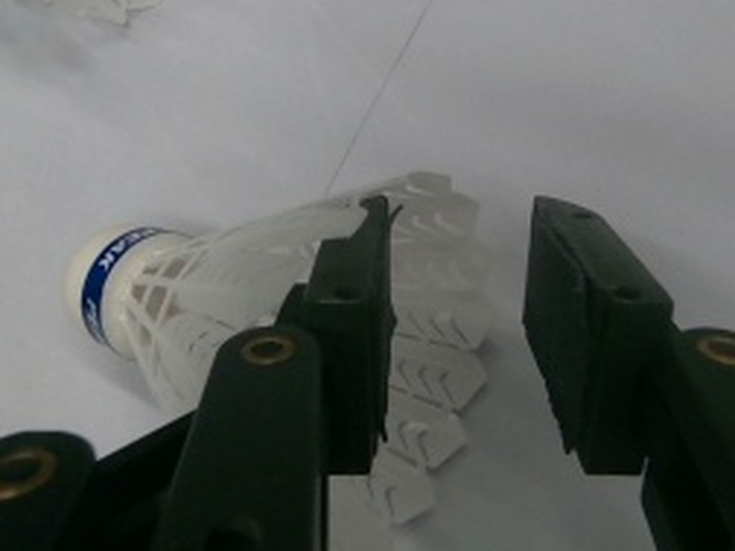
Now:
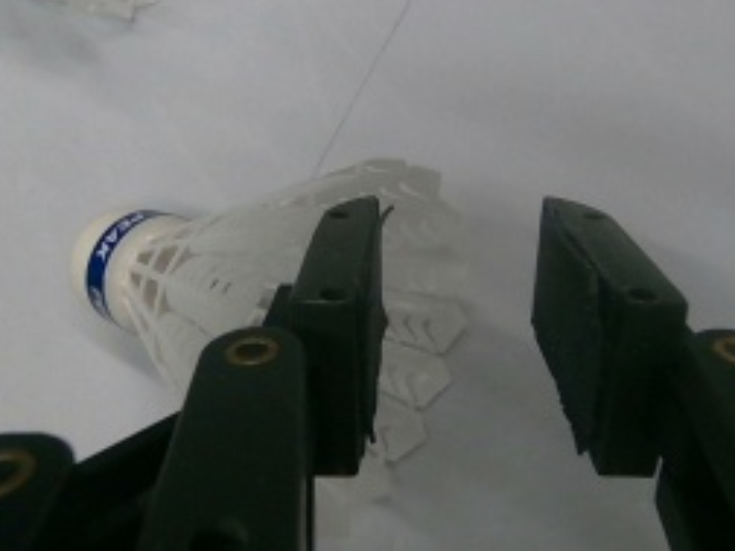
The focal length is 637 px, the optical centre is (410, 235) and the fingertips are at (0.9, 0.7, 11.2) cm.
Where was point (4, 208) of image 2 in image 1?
out of view
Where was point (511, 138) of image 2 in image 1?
[531, 149]
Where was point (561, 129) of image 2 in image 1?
[580, 139]
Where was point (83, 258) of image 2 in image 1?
[78, 280]
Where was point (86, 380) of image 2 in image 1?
[76, 409]
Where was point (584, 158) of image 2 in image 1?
[604, 169]
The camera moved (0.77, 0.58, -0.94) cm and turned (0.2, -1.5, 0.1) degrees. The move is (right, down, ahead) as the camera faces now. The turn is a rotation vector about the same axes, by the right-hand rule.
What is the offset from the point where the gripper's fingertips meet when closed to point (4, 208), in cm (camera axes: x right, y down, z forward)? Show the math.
In image 1: out of view, so can't triangulate
Estimated depth: about 16.4 cm
Right of the camera = (x - centre x) * depth / focal length = (4 - 410) * 16.4 / 637 = -10.5 cm
Down from the camera = (y - centre y) * depth / focal length = (208 - 235) * 16.4 / 637 = -0.7 cm
From the fingertips = (right, down, depth) - fingertips = (-10.5, -0.7, 16.4) - (0.9, 0.7, 11.2) = (-11.4, -1.4, 5.2) cm
Between the fingers? no
